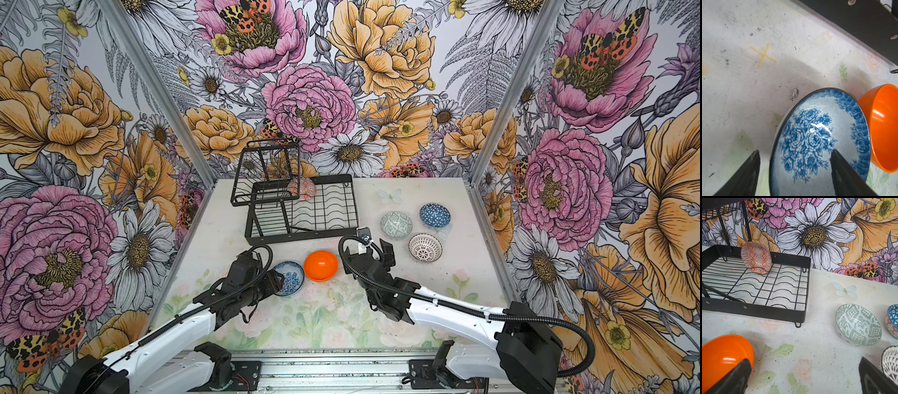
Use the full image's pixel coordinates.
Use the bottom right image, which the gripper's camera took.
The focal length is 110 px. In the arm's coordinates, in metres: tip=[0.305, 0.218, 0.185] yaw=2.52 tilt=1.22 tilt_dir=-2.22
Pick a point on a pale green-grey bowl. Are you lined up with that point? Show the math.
Pale green-grey bowl: pixel (858, 324)
Going straight down, the gripper lands at: (797, 391)
Gap right in the image ≈ 0.177 m
Gap up in the image ≈ 0.155 m
Image right, in the arm's axes = (cos(yaw), sin(yaw)) = (cos(2.52), sin(2.52)) = (-0.813, 0.582)
Image up, in the arm's axes = (-sin(yaw), cos(yaw)) = (-0.582, -0.813)
Move = gap right · image right + gap up · image up = 0.177 · (-0.813, 0.582) + 0.155 · (-0.582, -0.813) = (-0.234, -0.023) m
Goal = tip + move = (0.305, 0.218) + (-0.234, -0.023) = (0.071, 0.195) m
Length of the move = √((-0.234)² + (-0.023)²) = 0.235 m
Lined up (within 0.02 m)? 0.235 ≥ 0.02, so no
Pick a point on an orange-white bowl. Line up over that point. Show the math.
Orange-white bowl: pixel (756, 257)
Going straight down, the gripper lands at: (797, 391)
Gap right in the image ≈ -0.181 m
Gap up in the image ≈ 0.373 m
Image right, in the arm's axes = (cos(yaw), sin(yaw)) = (cos(2.52), sin(2.52)) = (-0.813, 0.582)
Image up, in the arm's axes = (-sin(yaw), cos(yaw)) = (-0.582, -0.813)
Move = gap right · image right + gap up · image up = -0.181 · (-0.813, 0.582) + 0.373 · (-0.582, -0.813) = (-0.070, -0.409) m
Goal = tip + move = (0.305, 0.218) + (-0.070, -0.409) = (0.235, -0.191) m
Length of the move = √((-0.070)² + (-0.409)²) = 0.415 m
Already lined up (within 0.02 m)? 0.415 ≥ 0.02, so no
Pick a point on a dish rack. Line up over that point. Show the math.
Dish rack: pixel (769, 313)
Going straight down, the gripper lands at: (797, 391)
Gap right in the image ≈ -0.083 m
Gap up in the image ≈ 0.143 m
Image right, in the arm's axes = (cos(yaw), sin(yaw)) = (cos(2.52), sin(2.52)) = (-0.813, 0.582)
Image up, in the arm's axes = (-sin(yaw), cos(yaw)) = (-0.582, -0.813)
Move = gap right · image right + gap up · image up = -0.083 · (-0.813, 0.582) + 0.143 · (-0.582, -0.813) = (-0.016, -0.165) m
Goal = tip + move = (0.305, 0.218) + (-0.016, -0.165) = (0.289, 0.053) m
Length of the move = √((-0.016)² + (-0.165)²) = 0.166 m
Already lined up (within 0.02 m)? 0.166 ≥ 0.02, so no
